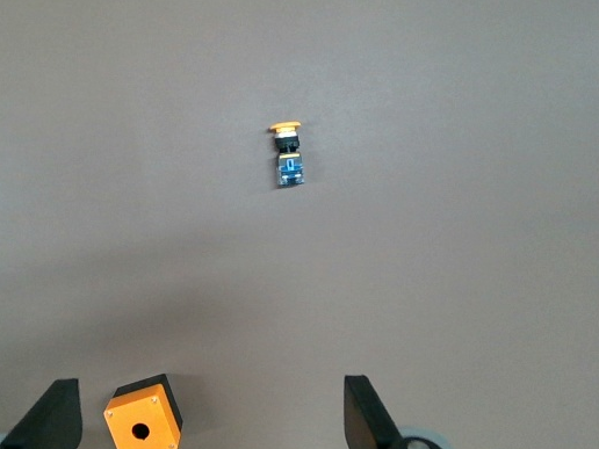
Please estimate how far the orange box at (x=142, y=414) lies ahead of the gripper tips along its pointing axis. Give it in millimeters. approximately 364 mm
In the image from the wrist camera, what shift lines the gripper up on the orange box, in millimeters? left by 109 mm, then down by 221 mm
